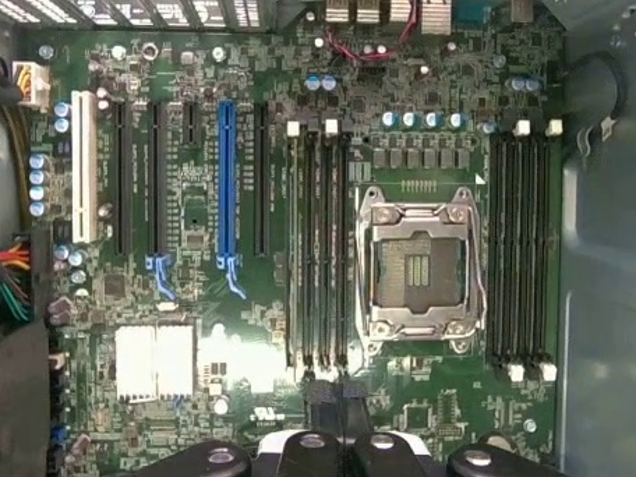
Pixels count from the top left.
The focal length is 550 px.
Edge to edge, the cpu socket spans 76 mm.
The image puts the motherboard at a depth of 332 mm.
